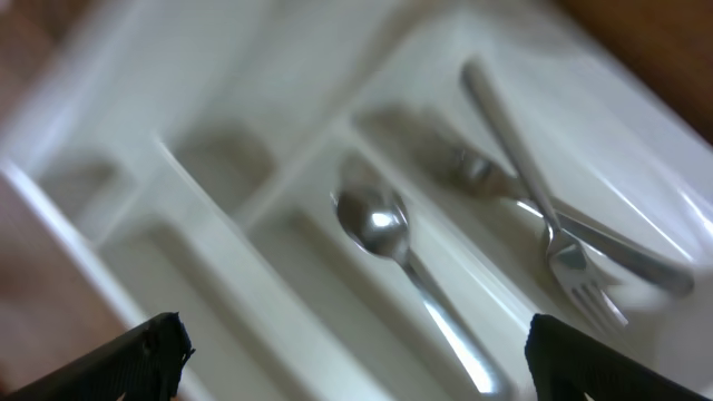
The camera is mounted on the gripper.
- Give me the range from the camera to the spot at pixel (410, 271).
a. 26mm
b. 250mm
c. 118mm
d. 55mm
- b.
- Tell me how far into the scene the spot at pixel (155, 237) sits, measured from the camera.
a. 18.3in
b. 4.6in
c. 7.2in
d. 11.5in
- d.
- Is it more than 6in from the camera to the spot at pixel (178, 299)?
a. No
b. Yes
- b.
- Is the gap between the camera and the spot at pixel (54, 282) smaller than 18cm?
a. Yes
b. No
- b.
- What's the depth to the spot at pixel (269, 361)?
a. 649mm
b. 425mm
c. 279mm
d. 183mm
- c.
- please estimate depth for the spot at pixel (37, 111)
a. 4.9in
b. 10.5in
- b.
